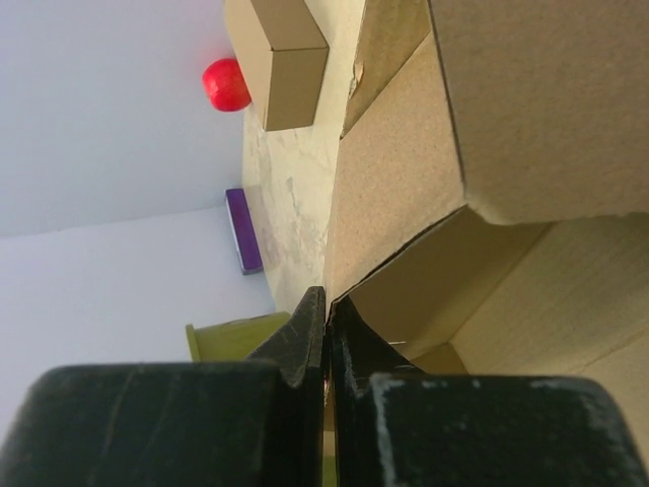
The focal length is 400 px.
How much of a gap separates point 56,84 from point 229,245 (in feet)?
1.452

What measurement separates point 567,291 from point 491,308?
0.052 m

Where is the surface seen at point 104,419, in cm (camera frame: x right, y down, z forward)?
(-1.8, 1.3, 3.1)

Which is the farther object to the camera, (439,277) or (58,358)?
(58,358)

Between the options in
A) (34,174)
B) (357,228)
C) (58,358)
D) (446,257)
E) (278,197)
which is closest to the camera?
(357,228)

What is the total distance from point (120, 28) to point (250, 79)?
0.263 m

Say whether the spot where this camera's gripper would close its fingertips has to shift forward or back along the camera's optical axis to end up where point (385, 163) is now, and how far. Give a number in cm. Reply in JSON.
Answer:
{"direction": "back", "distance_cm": 5.3}

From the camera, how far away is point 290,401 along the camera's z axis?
1.68 inches

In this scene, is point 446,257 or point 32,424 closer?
point 32,424

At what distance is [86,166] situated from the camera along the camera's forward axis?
27.87 inches

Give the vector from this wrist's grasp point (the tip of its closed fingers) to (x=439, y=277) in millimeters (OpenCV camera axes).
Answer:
(51, -5, 35)

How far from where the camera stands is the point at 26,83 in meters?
0.547

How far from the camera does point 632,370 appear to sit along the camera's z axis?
15.1 centimetres

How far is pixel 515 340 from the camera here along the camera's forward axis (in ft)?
0.668

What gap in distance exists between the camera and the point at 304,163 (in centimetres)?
46.5

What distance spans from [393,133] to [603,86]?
0.045 m

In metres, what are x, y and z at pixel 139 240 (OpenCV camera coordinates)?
(-0.420, -0.019, 0.864)

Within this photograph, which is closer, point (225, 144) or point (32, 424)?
point (32, 424)

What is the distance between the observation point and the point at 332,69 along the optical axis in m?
0.345

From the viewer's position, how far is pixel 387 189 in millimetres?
93

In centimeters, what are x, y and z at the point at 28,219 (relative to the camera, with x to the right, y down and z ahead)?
(-59.3, -5.9, 76.9)

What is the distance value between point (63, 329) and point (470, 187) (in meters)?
0.889

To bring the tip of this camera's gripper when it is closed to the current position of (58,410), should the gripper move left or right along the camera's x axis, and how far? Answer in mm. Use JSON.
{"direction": "left", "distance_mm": 20}

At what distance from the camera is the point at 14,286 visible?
2.505ft

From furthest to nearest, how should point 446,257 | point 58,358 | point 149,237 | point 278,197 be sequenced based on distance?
point 149,237, point 58,358, point 278,197, point 446,257

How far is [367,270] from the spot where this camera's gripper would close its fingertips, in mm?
58
